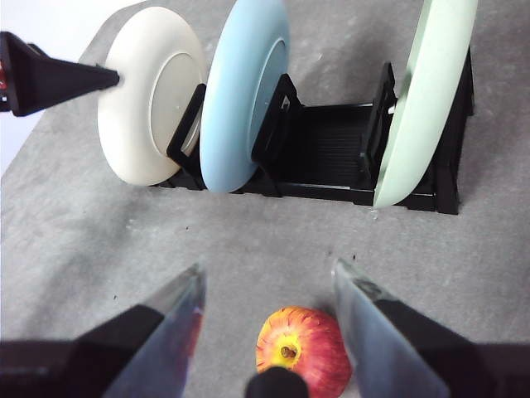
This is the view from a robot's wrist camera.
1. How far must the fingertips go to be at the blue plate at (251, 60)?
~20.6 cm.
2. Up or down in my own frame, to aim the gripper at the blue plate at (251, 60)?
Up.
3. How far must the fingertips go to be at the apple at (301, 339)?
~15.6 cm.
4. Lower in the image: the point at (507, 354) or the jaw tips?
The point at (507, 354).
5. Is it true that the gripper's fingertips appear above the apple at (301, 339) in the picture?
Yes.
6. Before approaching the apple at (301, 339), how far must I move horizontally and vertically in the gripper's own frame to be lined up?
2.1 cm to the right, 11.9 cm down.
